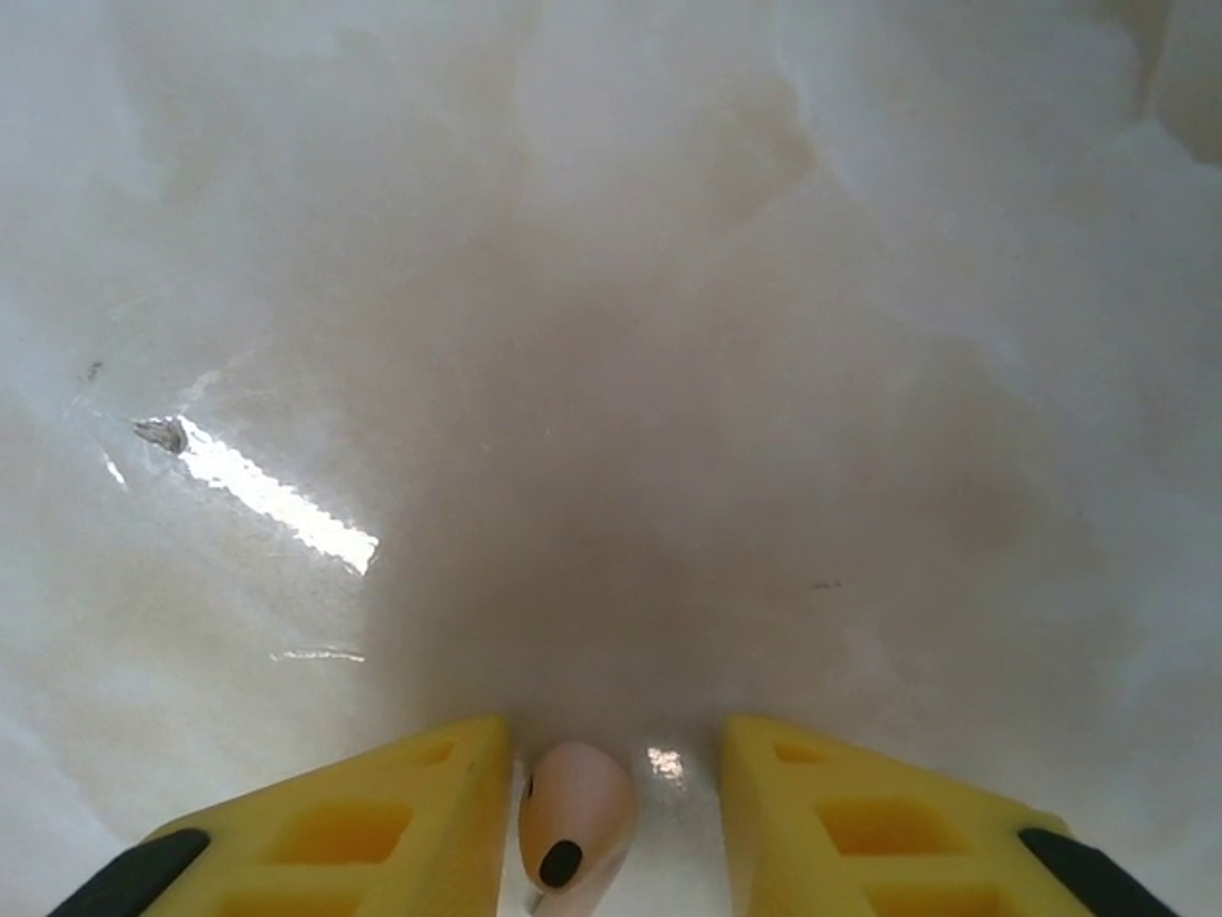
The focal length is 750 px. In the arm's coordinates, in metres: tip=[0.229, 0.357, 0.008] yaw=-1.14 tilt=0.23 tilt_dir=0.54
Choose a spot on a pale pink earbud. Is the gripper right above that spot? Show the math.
Pale pink earbud: at (573, 803)
Where the gripper would land: (616, 750)
Error right in the picture ≈ -0.005 m
Error up in the picture ≈ -0.001 m
Picture right, in the arm's axes = (cos(yaw), sin(yaw)) = (cos(-1.14), sin(-1.14)) = (0.418, -0.909)
Picture up, in the arm's axes = (-sin(yaw), cos(yaw)) = (0.909, 0.418)
Move = error right · picture right + error up · picture up = -0.005 · (0.418, -0.909) + (-0.001) · (0.909, 0.418) = (-0.003, 0.004) m
Goal = tip + move = (0.229, 0.357) + (-0.003, 0.004) = (0.226, 0.361) m
Distance to move = √((-0.003)² + 0.004²) = 0.005 m
Lined up (within 0.02 m)? 0.005 < 0.02, so yes
